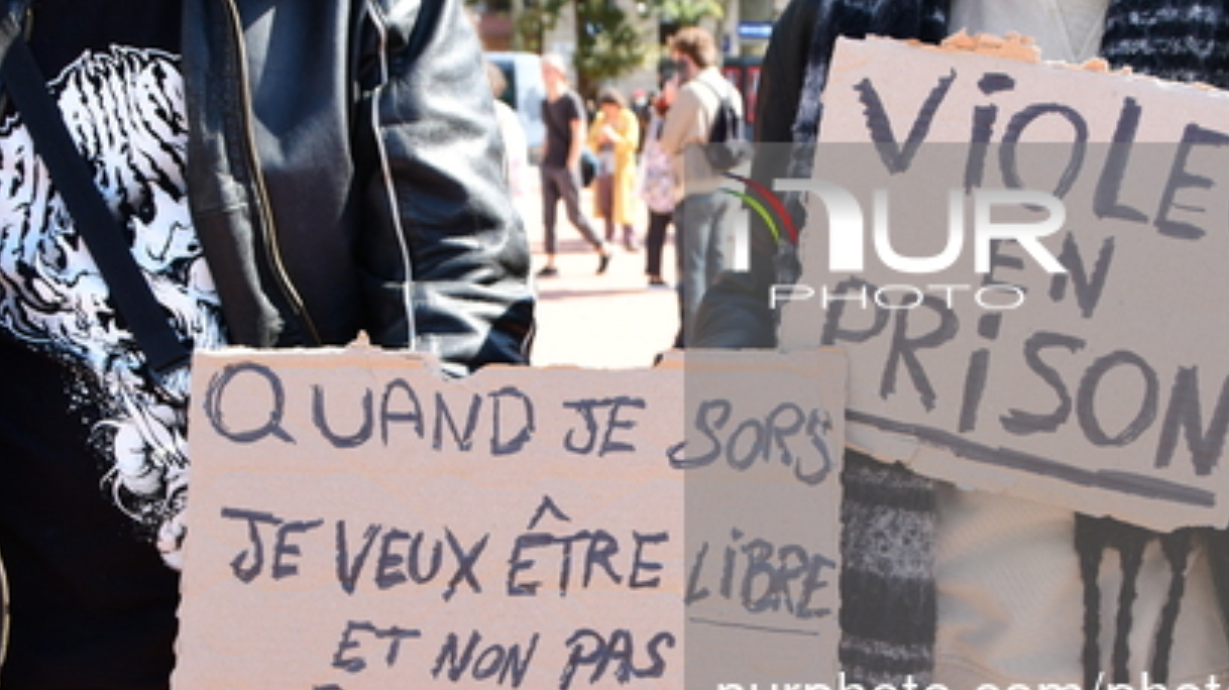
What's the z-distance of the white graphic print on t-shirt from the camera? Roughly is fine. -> 44 inches
